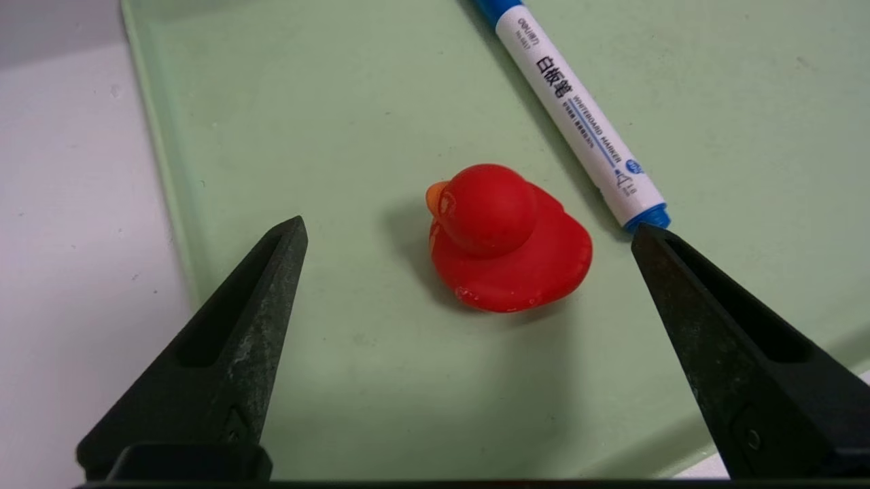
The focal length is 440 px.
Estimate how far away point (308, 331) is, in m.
0.146
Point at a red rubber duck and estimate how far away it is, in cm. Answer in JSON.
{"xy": [508, 240], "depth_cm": 12.6}
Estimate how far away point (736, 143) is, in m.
0.188
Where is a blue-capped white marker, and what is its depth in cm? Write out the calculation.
Pixel: (576, 112)
Edge pixels: (555, 123), (593, 99)
Apparent span = sqrt((593 - 555)^2 + (123 - 99)^2) = 45 px
Actual span: about 1.7 cm
Distance = focal length * actual span / apparent span = 440 * 1.7 / 45 = 16.6 cm
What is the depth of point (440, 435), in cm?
13.8
